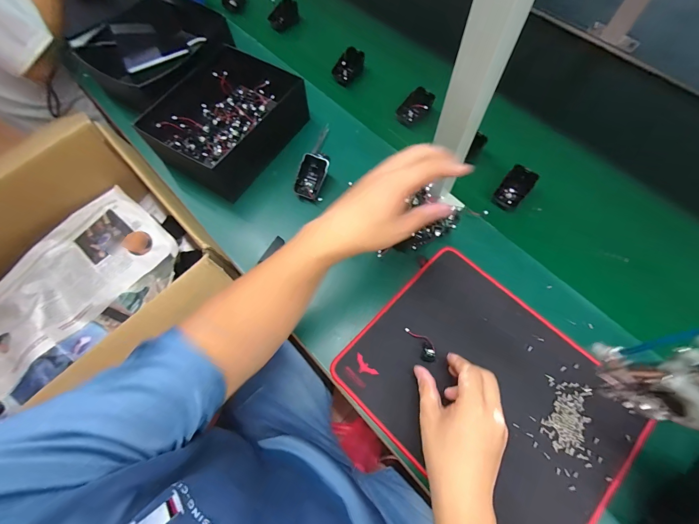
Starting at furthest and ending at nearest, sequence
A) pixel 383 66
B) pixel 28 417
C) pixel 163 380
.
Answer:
pixel 383 66, pixel 163 380, pixel 28 417

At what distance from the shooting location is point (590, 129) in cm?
70.4

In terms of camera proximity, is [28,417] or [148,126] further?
[148,126]

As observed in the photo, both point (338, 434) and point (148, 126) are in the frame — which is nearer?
point (148, 126)

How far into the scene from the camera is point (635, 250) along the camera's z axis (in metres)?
0.495

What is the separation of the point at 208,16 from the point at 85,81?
1.039ft

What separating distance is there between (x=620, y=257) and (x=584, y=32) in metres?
0.464

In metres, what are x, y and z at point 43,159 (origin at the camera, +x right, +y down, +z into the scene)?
(-0.483, -0.161, 0.505)

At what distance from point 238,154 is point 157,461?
0.418 metres

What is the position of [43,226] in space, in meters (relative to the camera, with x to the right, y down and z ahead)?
(-0.543, -0.062, 0.567)

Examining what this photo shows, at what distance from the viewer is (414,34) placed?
0.820 metres

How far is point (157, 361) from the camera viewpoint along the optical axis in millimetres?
308

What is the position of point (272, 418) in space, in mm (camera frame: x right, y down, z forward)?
(-129, 263, 539)

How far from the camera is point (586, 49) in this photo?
646 millimetres

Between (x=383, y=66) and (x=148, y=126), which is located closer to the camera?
(x=148, y=126)

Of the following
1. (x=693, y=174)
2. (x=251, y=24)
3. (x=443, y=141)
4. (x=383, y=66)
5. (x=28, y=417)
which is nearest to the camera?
(x=28, y=417)

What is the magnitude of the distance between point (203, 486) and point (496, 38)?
45.8cm

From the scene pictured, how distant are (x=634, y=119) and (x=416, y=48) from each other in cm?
52.0

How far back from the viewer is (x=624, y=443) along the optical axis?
396 millimetres

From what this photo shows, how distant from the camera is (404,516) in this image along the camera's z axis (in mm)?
489

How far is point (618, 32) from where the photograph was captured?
0.617 metres

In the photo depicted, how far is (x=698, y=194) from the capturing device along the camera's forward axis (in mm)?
603

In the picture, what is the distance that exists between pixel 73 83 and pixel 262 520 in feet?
3.004
